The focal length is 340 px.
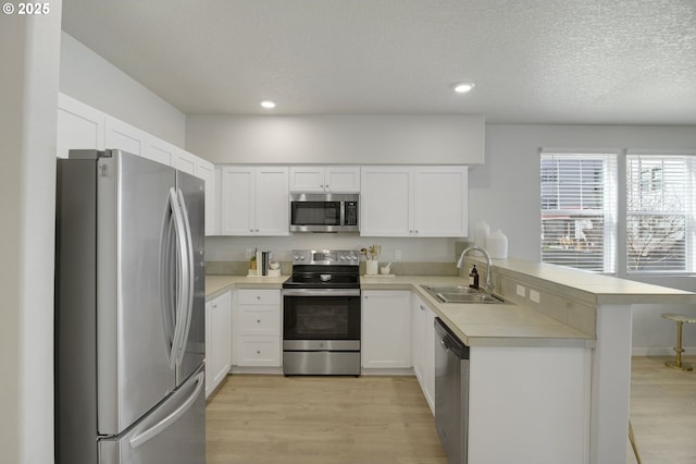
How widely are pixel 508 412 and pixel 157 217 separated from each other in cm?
183

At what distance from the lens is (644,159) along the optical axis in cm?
402

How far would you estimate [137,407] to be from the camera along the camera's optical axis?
4.29ft

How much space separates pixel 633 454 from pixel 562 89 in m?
2.77

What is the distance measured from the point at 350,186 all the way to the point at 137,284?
2.62m

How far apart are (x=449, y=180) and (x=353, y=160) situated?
1050mm

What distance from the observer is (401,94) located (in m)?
3.07

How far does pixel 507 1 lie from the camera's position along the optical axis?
1811mm

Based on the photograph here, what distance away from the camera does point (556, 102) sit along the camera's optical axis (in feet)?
10.8

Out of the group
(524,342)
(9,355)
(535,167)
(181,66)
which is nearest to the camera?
(9,355)

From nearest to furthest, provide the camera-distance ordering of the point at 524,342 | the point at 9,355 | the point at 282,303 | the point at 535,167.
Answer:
the point at 9,355
the point at 524,342
the point at 282,303
the point at 535,167

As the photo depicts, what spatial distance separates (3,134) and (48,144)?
0.10 meters

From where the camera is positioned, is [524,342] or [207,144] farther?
[207,144]

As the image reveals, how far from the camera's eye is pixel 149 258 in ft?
4.46

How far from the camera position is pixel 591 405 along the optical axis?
1.64m

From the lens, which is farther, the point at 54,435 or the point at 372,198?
the point at 372,198

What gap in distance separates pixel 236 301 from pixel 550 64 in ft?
10.9

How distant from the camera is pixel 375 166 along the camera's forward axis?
12.1 feet

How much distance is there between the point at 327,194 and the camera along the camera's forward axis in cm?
366

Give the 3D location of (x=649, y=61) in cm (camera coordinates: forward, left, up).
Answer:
(246, -216, 122)

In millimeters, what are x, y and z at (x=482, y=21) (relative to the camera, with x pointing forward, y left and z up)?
(1980, -776, 1216)

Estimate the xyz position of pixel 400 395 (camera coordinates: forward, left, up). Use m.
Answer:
(2.94, -0.45, -1.41)
